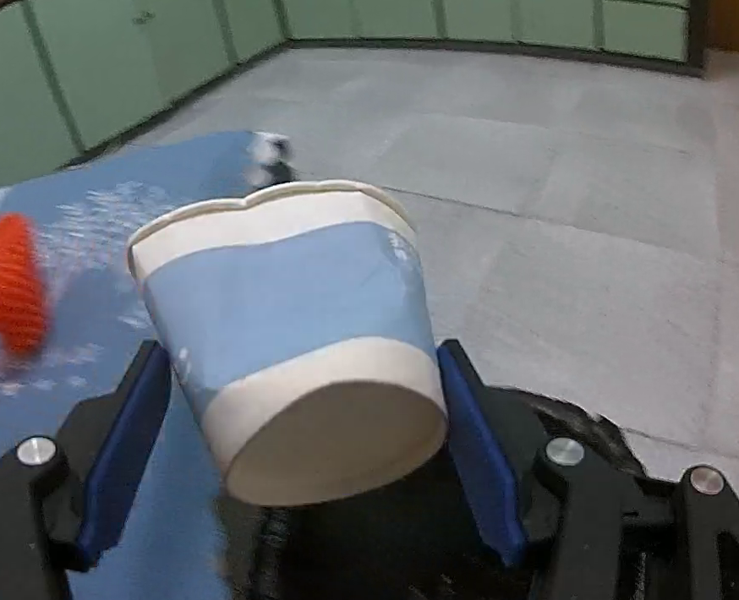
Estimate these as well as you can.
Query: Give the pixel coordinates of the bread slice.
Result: Not in frame.
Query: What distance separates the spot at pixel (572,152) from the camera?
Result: About 4.4 ft.
